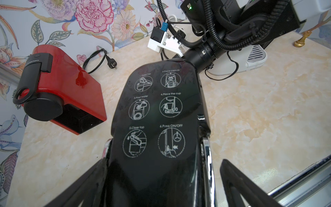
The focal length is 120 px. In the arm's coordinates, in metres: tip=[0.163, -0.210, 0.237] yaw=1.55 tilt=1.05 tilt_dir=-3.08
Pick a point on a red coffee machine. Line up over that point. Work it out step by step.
Red coffee machine: pixel (68, 85)
Spot straight below the gripper: (177, 176)
Error right in the picture ~ -0.261 m
Error up in the picture ~ 0.185 m
Picture right, in the arm's axes = (cos(yaw), sin(yaw)) = (cos(1.55), sin(1.55)) = (0.021, 1.000)
Picture up, in the arm's axes = (-sin(yaw), cos(yaw)) = (-1.000, 0.021)
Move = error right * picture right + error up * picture up = -0.261 * (0.021, 1.000) + 0.185 * (-1.000, 0.021) = (-0.190, -0.257) m
Target = tip + move = (0.163, -0.210) + (-0.190, -0.257) = (-0.027, -0.467) m
Distance to move = sqrt((-0.190)**2 + (-0.257)**2) = 0.320 m
Lined up before the move (within 0.02 m)? 0.320 >= 0.02, so no
